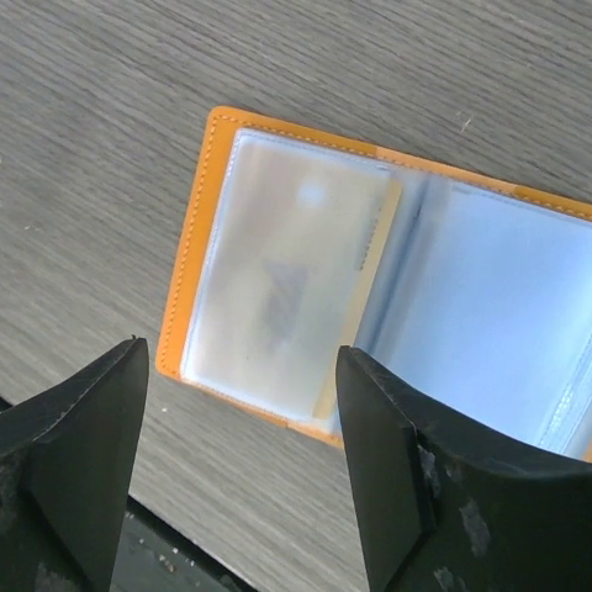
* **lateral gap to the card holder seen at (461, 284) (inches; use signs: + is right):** 2.7
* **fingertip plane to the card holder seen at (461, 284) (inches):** 1.0
